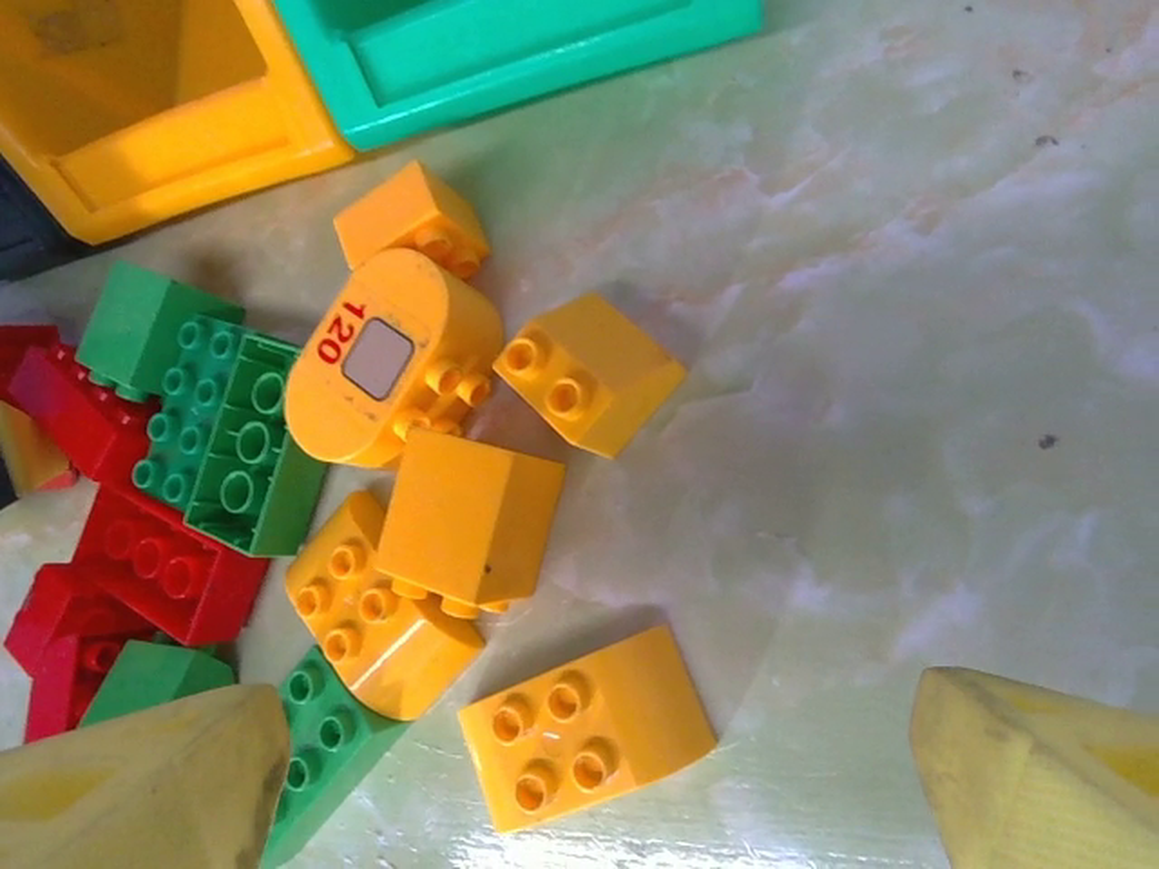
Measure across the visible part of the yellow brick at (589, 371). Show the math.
Physical size ≈ 4.0 cm
Opposite edges: (531, 320), (645, 421)
Size in pixels = √((645 − 531)² + (421 − 320)²) = 152 px
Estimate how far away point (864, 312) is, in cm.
17.5
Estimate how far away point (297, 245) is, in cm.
25.2
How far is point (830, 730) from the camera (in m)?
0.163
